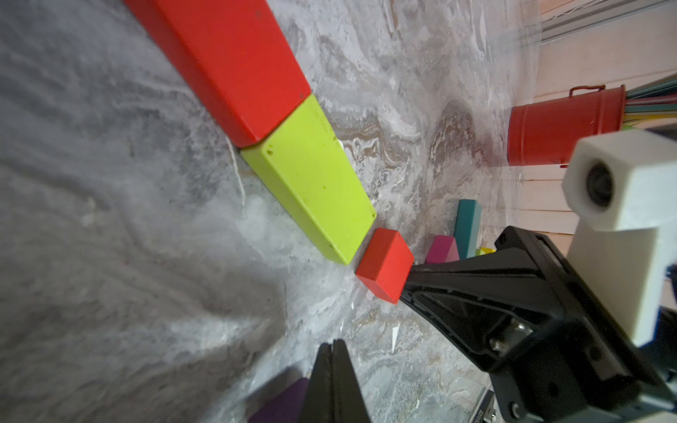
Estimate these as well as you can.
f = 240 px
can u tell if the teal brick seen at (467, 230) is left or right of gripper right
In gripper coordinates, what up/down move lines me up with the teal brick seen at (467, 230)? 1.0in down
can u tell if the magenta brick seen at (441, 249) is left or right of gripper right
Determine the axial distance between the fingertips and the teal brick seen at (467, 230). 5.3in
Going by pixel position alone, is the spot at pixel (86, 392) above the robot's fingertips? no
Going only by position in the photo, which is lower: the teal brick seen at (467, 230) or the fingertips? the fingertips
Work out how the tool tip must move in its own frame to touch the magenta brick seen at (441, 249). 3.5in right / 0.9in down / 3.9in forward
